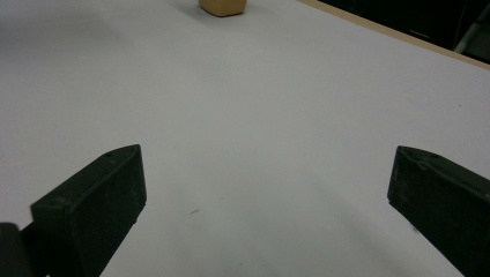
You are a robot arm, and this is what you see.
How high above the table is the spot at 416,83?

0.0 inches

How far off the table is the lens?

5.7 inches

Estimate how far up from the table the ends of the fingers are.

2.4 inches

